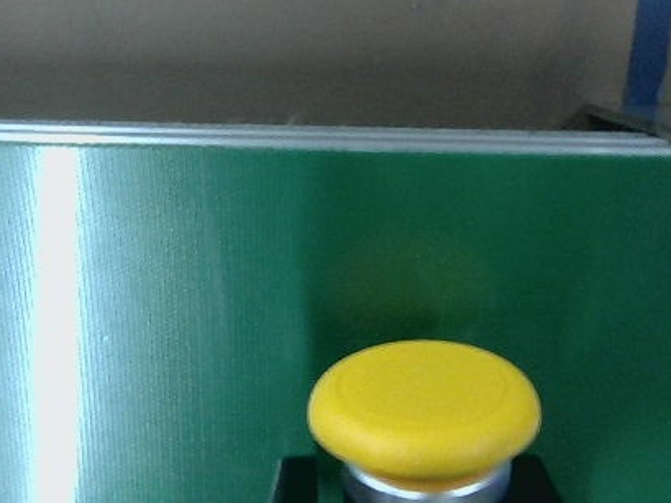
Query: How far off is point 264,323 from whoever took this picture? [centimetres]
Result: 16 cm
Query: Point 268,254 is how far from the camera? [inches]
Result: 6 in
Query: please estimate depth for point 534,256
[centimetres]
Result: 15 cm
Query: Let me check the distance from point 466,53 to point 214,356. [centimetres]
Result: 11 cm
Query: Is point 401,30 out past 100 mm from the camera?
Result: yes
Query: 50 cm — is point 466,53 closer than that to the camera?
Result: yes
